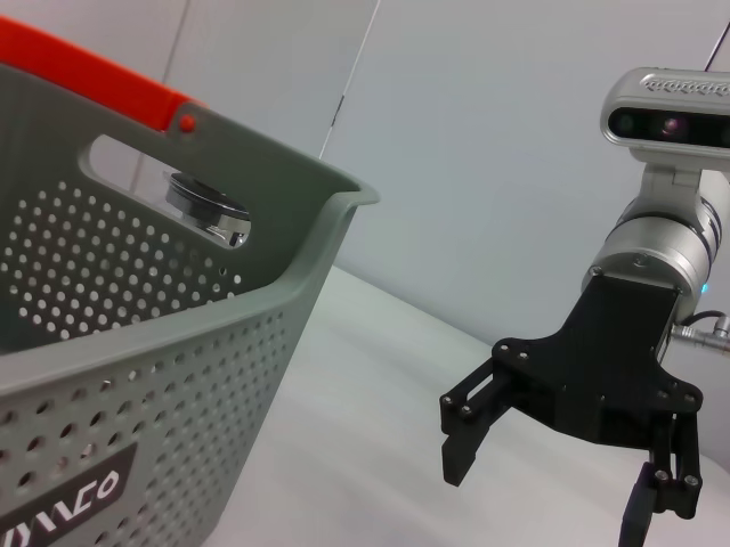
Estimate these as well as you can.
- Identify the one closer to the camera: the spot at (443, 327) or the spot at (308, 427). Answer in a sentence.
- The spot at (308, 427) is nearer the lens.
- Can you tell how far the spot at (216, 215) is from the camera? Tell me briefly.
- Estimated at 51.0cm.
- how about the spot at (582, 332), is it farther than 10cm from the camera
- Yep.
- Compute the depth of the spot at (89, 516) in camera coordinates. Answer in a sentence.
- The camera is 20.3cm from the spot at (89, 516).
